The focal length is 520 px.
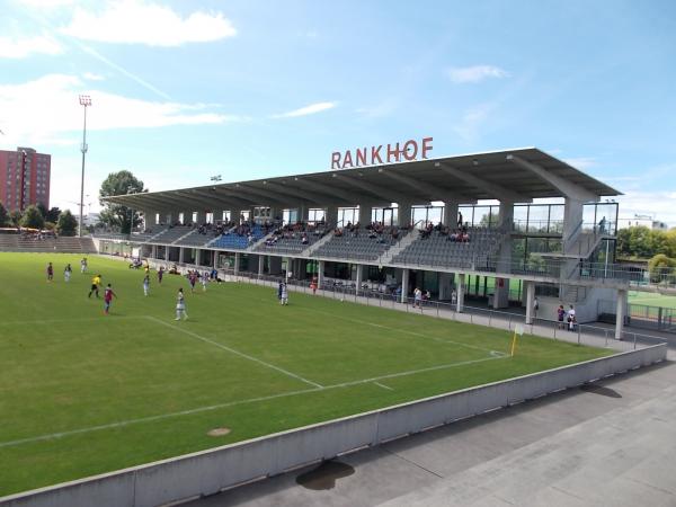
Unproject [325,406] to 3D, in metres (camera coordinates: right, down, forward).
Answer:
(-0.35, 4.18, 14.18)

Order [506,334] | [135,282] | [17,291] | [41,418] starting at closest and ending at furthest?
[41,418]
[506,334]
[17,291]
[135,282]

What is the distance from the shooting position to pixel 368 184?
4481 cm

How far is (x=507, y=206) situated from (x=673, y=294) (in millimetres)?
15325

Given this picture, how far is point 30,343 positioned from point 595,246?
3247 cm

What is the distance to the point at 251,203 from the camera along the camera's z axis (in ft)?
218

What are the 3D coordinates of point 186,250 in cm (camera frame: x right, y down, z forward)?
(-2307, -43, 7888)

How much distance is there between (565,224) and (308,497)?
99.7 feet

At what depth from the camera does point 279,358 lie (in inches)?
767

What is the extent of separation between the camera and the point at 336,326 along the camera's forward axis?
27.8 metres

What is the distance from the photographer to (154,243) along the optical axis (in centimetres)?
7706

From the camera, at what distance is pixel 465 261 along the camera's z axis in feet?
119

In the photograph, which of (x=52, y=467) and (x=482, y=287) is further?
(x=482, y=287)

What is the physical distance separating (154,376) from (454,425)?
29.9 ft

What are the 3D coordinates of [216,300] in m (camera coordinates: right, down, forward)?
(-8.38, 3.23, 35.84)

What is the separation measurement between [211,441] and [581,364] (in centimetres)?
1359

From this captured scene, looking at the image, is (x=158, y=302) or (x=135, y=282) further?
(x=135, y=282)

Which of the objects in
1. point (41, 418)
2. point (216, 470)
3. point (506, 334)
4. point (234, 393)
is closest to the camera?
point (216, 470)

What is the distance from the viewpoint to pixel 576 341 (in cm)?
2719

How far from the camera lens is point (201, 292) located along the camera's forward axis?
132 feet

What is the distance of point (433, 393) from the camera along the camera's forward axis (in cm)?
1593

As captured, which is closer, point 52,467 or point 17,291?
point 52,467

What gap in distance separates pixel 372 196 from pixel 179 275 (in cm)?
2210
